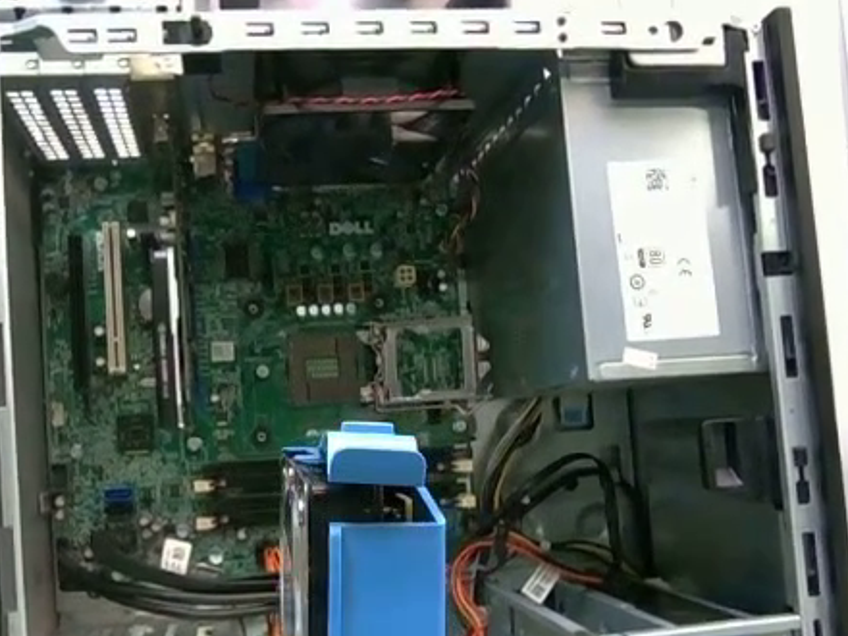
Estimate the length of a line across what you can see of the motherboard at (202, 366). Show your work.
True size ≈ 24.4 cm
Opposite edges: (47, 372), (477, 356)
Apparent size = √((477 − 47)² + (372 − 356)²) = 430 px
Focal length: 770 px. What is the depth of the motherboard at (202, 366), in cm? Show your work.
Depth = focal length × true size / apparent size = 770 × 24.4 / 430 = 43.7 cm
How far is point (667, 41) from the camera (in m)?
0.32
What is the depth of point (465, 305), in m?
0.46
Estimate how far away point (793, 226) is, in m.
0.32
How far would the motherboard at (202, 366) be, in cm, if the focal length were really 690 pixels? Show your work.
Depth = focal length × true size / apparent size = 690 × 24.4 / 430 = 39.2 cm
